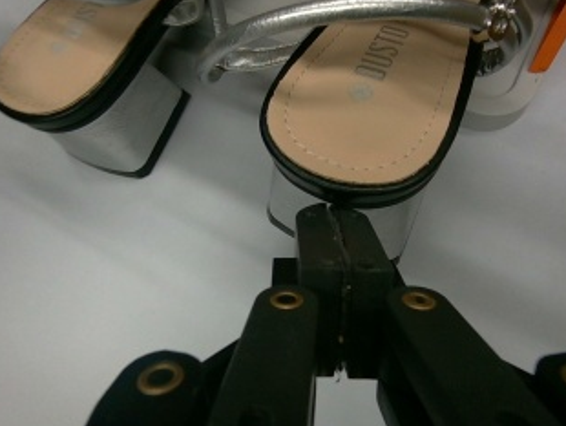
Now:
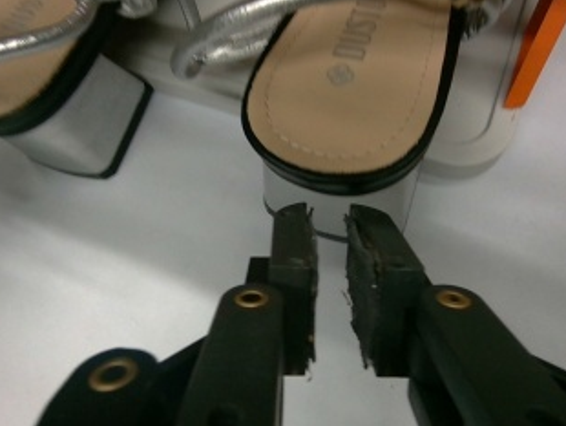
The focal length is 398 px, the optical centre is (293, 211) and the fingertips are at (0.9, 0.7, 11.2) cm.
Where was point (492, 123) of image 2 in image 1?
[517, 82]
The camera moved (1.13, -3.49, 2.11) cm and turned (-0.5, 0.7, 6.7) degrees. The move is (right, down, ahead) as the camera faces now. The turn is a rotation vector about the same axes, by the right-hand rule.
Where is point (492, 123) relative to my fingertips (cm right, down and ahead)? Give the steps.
Same point in image 1: (517, 82)
Lens distortion: small
Without the rotation = (517, 82) rotated by (0.5, -0.7, -6.7) degrees = (495, 54)
Shift in y = 54 - 123 = -69 px
Pixels from centre = 54 - 211 = -157 px
Depth = (focal length · move down - pixels from centre · move ahead) / shift = (398 · (-3.49) - (-157) · 2.11) / (-69) = (-1389.02 - (-331.27)) / (-69) = -1057.75 / (-69) = 15.3 cm
Right of the camera = (x - centre x) · depth / focal length = (492 - 293) · 15.3 / 398 = 7.7 cm
Down from the camera = (y - centre y) · depth / focal length = (123 - 211) · 15.3 / 398 = -3.4 cm
Offset = (right, down, depth) - fingertips = (7.7, -3.4, 15.3) - (0.9, 0.7, 11.2) = (6.8, -4.1, 4.1) cm
Is that point where the fingertips would close? no
